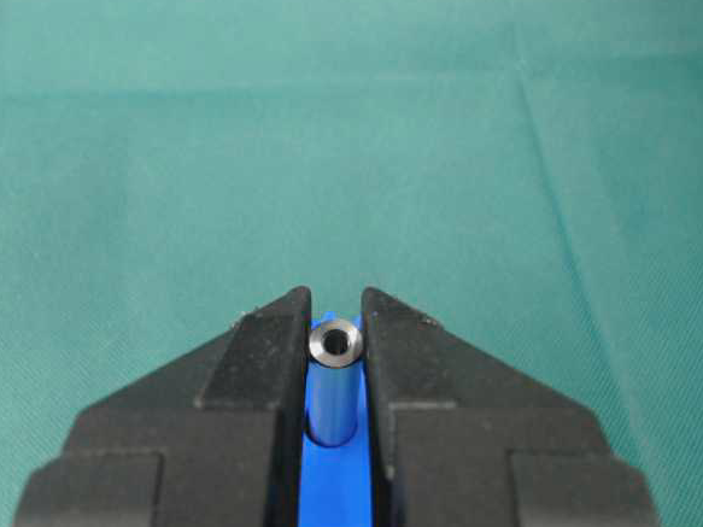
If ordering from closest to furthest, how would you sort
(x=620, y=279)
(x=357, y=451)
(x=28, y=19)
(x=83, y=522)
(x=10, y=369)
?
1. (x=83, y=522)
2. (x=357, y=451)
3. (x=10, y=369)
4. (x=620, y=279)
5. (x=28, y=19)

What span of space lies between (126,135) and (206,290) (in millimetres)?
78

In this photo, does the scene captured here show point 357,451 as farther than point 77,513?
Yes

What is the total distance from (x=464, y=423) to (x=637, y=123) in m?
0.258

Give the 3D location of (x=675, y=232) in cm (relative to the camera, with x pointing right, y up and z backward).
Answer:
(11.8, 1.1, -28.9)

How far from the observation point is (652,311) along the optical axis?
27.0 cm

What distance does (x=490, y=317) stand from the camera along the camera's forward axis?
266 mm

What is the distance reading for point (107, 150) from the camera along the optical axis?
0.298 meters

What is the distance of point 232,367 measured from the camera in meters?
0.107

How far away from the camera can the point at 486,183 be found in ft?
0.976

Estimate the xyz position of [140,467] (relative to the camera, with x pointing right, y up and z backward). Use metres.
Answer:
(-0.022, -0.021, -0.080)

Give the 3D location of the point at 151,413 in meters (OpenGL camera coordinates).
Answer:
(-0.024, -0.018, -0.091)

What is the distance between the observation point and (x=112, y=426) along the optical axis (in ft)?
0.286

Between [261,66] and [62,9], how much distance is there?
93 mm

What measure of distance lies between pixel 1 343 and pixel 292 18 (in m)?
0.182

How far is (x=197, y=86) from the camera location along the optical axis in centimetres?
31.8

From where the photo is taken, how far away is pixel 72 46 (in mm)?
327

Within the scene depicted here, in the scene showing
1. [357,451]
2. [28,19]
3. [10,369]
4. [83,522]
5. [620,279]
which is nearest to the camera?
[83,522]

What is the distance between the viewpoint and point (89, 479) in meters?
0.079

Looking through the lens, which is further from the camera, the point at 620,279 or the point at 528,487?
the point at 620,279

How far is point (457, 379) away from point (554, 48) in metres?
0.267
